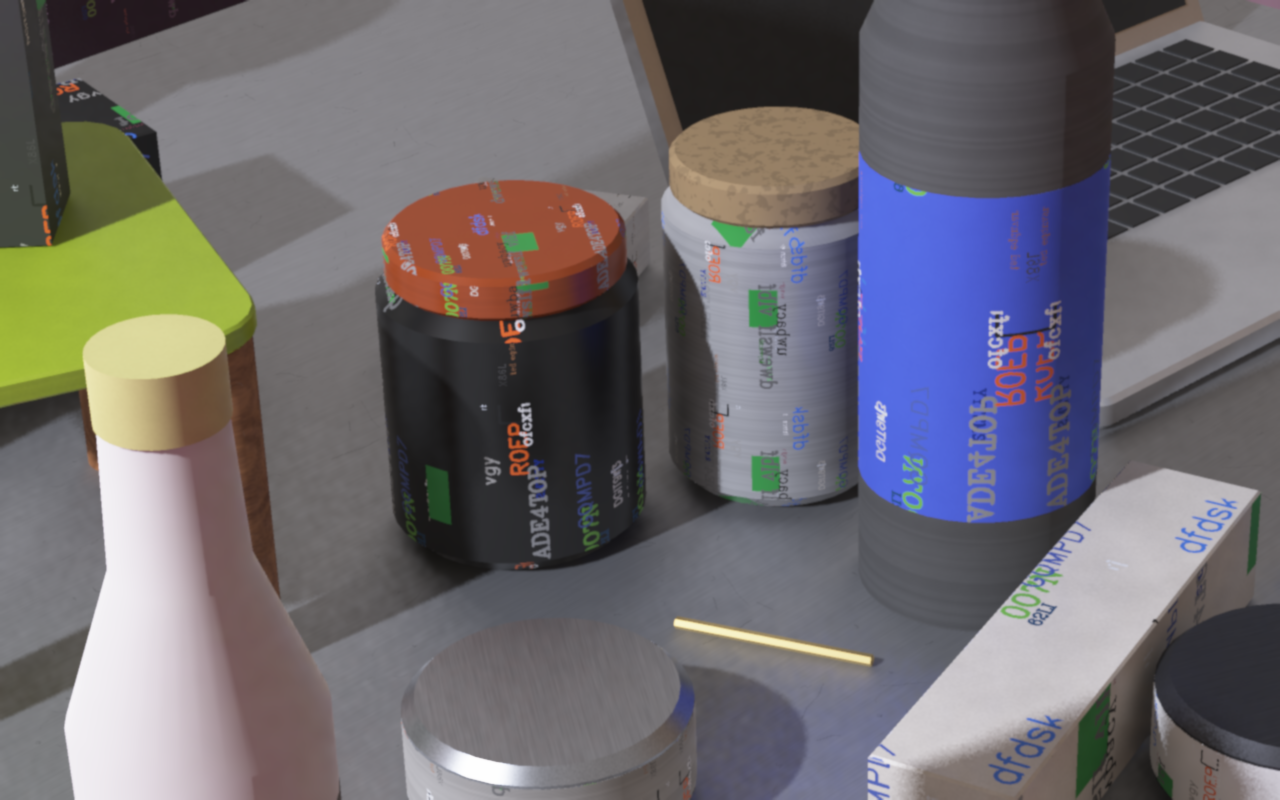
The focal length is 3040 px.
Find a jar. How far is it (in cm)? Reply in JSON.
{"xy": [511, 373], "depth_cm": 96.3}
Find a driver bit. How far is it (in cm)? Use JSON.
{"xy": [774, 641], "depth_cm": 95.5}
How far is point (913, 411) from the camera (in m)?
0.933
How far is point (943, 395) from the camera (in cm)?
92.5
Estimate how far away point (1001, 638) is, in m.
0.885
